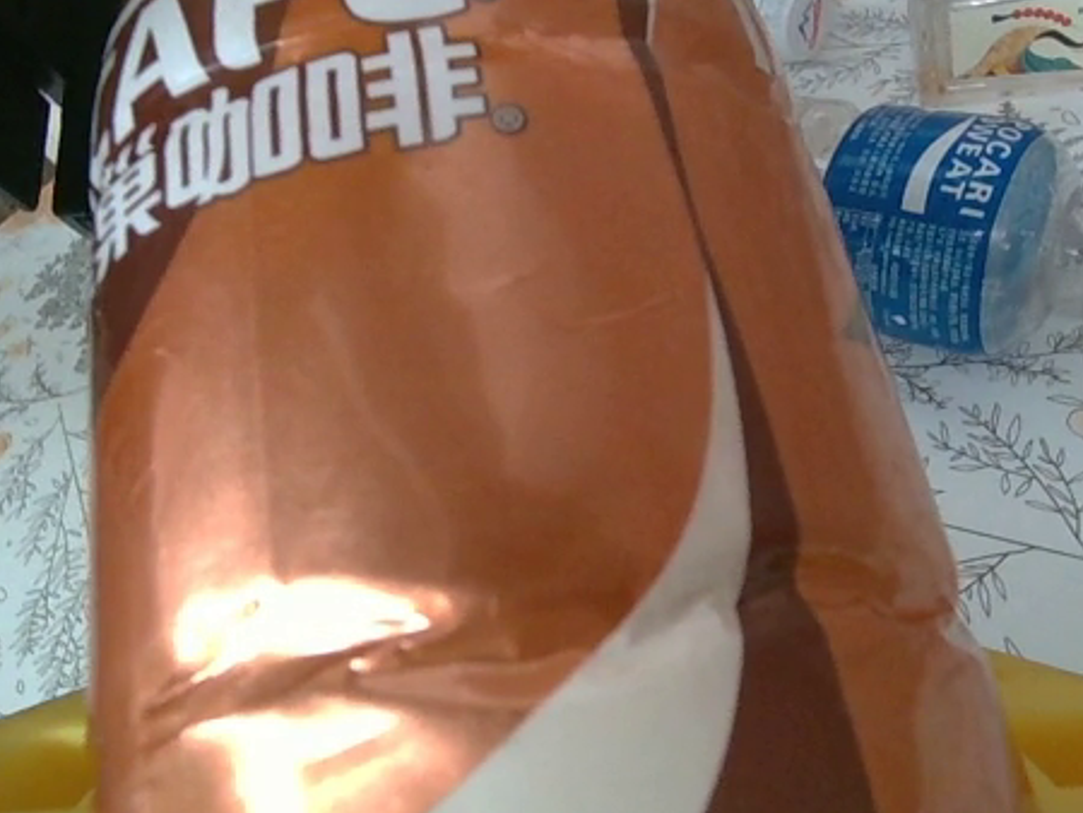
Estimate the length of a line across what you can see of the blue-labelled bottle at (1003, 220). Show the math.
Real size ≈ 5.9 cm
Endpoints: (989, 353), (1014, 121)
Size in the image = √((1014 − 989)² + (353 − 121)²) = 233 px
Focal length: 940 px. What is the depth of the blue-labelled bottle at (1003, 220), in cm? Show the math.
Depth = focal length × real size ÷ size in the image = 940 × 5.9 ÷ 233 = 23.8 cm
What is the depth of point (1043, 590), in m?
0.22
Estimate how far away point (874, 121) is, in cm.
25.2
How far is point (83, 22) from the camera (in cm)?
14.7
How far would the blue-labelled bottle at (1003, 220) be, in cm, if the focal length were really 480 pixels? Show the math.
Depth = focal length × real size ÷ size in the image = 480 × 5.9 ÷ 233 = 12.2 cm
